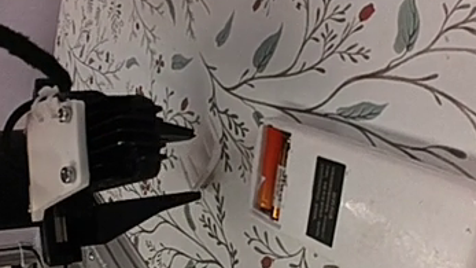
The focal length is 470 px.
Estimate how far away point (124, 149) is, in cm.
18.0
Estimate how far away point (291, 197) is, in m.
0.22
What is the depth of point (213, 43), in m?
0.30
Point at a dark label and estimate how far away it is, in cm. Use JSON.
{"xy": [328, 183], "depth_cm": 20.1}
